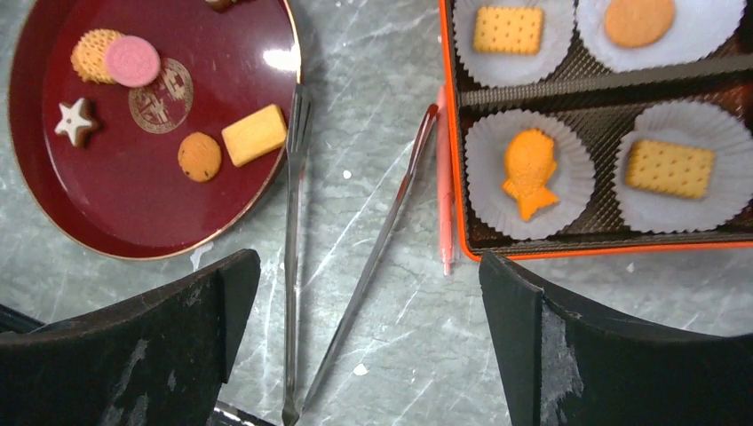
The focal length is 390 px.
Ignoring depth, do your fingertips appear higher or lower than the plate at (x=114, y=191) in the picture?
Lower.
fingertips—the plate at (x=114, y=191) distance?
33.5 cm.
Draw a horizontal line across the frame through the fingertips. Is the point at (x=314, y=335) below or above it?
Below.
